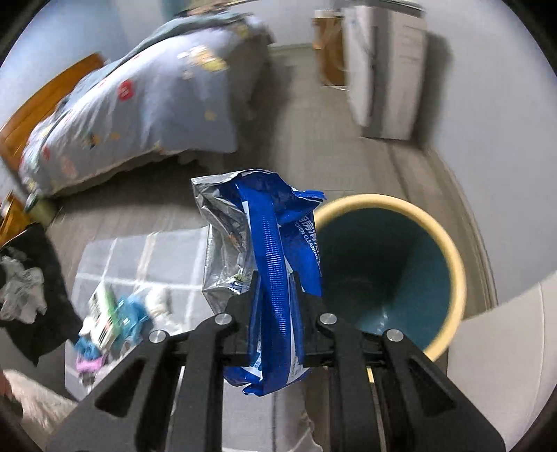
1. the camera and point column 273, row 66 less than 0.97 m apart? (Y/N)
N.
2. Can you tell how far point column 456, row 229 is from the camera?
Maybe 50.4 cm.
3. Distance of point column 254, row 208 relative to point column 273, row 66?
Straight line: 208.2 cm.
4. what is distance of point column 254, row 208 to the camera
About 12.5 cm.
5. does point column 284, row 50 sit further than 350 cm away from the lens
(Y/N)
N.
